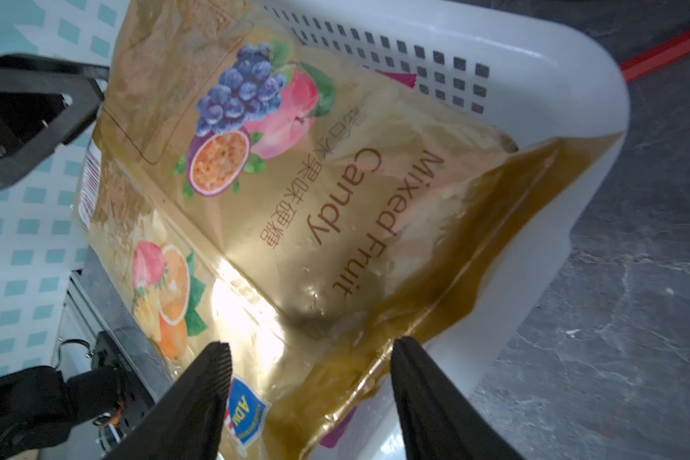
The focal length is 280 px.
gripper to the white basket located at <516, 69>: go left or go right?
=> right
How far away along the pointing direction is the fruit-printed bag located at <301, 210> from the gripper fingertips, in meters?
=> 0.034
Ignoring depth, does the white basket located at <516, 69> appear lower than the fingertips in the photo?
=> no
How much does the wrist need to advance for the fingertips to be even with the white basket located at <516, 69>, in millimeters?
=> 64
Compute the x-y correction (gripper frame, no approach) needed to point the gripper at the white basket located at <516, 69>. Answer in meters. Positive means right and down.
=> 0.084, -0.083
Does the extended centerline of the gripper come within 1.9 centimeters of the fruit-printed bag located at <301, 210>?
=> no
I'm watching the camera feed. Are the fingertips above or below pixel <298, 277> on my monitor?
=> below
